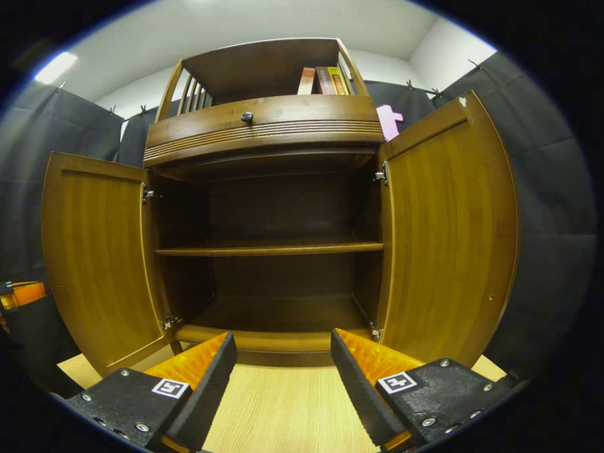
So is the spot at x=158, y=199 further from the camera than 1100 millimetres, would you say? No.
How do the spot at x=314, y=273 and the spot at x=446, y=254 compare, which is closer to the camera? spot at x=446, y=254
The spot at x=290, y=141 is less than 300 millimetres from camera, true? No.
Which one is closer to the lens, the spot at x=173, y=381 or the spot at x=428, y=163, in this image? spot at x=173, y=381
Estimate the camera's range to the spot at x=319, y=106. (in mm) Digits only. 429
In the actual world, the spot at x=158, y=199 is how far from the spot at x=319, y=106? (in mm) Digits only. 506
How far does the spot at x=314, y=273 sit from the spot at x=428, y=163? (in mm) Digits only. 694
